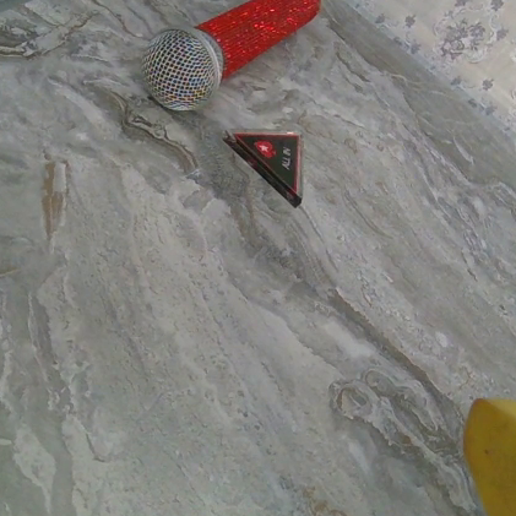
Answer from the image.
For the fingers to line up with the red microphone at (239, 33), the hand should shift 1.3 cm right.
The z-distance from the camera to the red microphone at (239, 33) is 33.4 cm.
